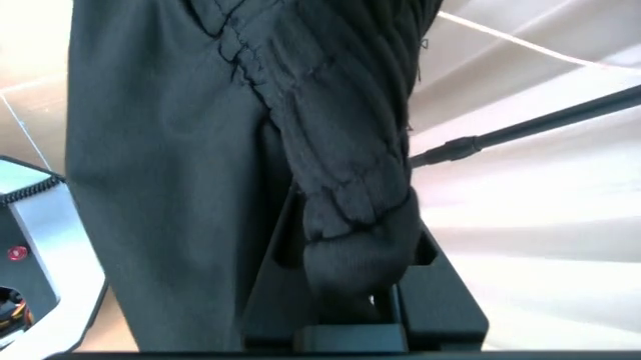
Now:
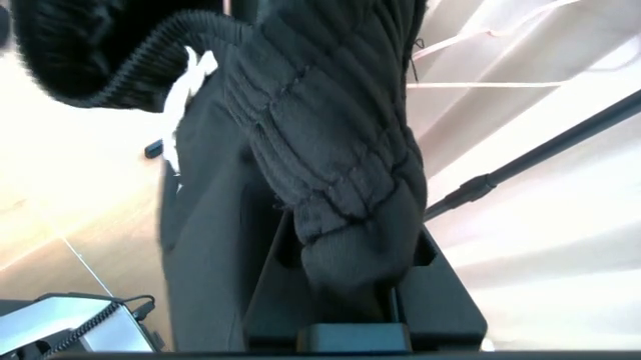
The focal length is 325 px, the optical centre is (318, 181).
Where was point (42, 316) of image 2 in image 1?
out of view
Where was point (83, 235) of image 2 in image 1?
[29, 101]
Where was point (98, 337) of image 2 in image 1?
[32, 209]
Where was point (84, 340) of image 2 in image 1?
[14, 209]
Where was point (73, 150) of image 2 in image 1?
[29, 0]
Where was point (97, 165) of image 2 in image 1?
[57, 27]
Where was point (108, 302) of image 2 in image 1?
[47, 175]
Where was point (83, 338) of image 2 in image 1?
[13, 206]
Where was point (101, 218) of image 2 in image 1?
[54, 88]
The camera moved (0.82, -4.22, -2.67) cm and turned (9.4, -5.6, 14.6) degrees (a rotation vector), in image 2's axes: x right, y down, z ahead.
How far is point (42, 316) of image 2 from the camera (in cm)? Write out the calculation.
In image 1: out of view, so can't triangulate
Depth ≈ 72.6 cm
